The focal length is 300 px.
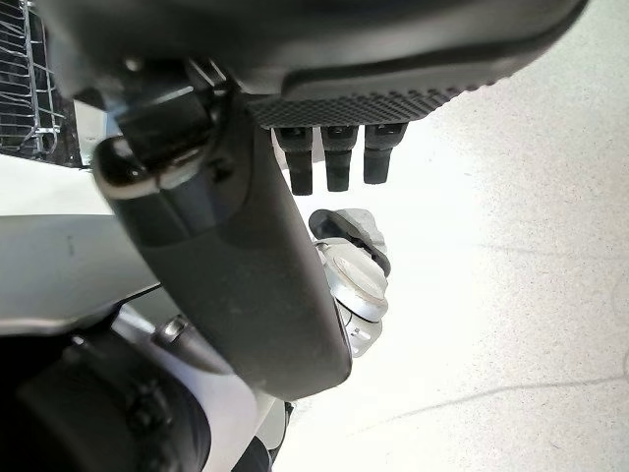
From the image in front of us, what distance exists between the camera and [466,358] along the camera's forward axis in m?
0.559

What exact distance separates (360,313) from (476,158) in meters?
0.445

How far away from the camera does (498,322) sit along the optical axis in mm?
546

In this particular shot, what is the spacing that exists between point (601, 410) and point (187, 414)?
731 millimetres

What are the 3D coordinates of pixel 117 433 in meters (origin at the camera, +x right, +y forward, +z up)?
(-0.044, 0.066, -0.042)

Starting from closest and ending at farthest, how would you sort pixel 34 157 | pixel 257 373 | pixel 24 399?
pixel 24 399, pixel 257 373, pixel 34 157

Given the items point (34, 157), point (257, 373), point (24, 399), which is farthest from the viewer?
point (34, 157)

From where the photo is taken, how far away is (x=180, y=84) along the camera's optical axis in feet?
0.155

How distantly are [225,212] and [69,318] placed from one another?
0.178ft

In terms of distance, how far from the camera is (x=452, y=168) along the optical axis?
555 millimetres

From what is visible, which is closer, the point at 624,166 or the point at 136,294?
the point at 136,294

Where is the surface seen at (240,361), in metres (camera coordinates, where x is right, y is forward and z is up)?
(-0.020, 0.082, -0.032)

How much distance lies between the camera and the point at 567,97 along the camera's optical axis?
1.690ft

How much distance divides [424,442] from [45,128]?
2.870 feet

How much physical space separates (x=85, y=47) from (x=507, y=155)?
25.11 inches

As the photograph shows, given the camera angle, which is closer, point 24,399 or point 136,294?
point 24,399

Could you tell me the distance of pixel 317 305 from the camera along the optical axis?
0.271ft

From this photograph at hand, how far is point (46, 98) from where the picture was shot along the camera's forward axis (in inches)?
18.70

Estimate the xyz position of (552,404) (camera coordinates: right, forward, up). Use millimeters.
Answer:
(427, 528, -284)

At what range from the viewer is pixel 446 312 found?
1.854 ft

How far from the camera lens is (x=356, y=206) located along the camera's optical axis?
0.596m

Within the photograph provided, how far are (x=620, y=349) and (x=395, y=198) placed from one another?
46.5cm
